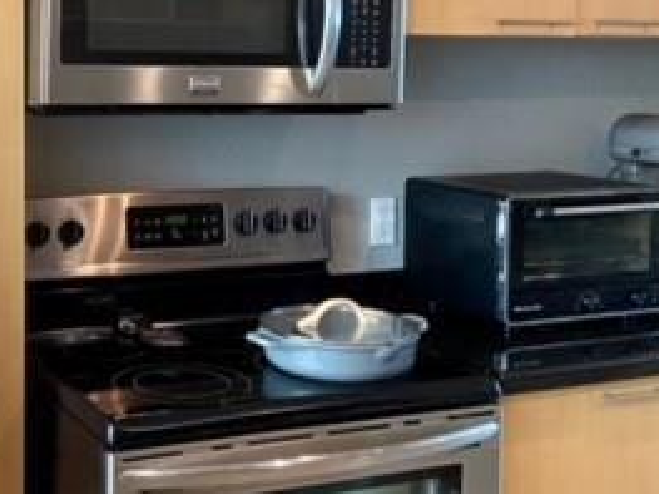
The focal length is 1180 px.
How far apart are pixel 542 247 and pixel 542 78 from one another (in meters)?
0.64

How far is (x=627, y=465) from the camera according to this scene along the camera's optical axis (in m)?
2.50

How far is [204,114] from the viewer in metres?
2.38

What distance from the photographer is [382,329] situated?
7.76 feet

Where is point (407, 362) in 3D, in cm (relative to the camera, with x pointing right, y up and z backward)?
(14, -21, -224)

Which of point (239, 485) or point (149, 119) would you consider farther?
point (149, 119)

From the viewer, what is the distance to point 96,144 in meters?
2.46

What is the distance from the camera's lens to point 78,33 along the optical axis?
2.02 metres

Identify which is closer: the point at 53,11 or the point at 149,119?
the point at 53,11

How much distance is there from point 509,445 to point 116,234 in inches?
34.5

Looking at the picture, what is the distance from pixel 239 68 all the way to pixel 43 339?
680 mm

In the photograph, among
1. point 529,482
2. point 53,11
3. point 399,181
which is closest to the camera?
point 53,11

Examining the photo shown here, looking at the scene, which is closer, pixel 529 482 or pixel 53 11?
pixel 53 11

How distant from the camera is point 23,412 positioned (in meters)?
2.11

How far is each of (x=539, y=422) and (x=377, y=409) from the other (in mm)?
399

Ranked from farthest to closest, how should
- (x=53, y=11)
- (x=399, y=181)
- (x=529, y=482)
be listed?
(x=399, y=181)
(x=529, y=482)
(x=53, y=11)

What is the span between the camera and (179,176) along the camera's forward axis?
8.43 ft

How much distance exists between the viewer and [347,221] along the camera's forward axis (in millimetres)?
2817

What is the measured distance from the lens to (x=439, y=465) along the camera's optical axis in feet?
7.25

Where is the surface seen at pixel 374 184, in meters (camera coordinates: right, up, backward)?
(0.10, 0.15, -2.85)

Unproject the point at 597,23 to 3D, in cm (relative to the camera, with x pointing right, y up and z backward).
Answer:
(60, 50, -273)

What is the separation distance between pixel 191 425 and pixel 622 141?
159 centimetres

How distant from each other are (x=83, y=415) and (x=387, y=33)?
96cm
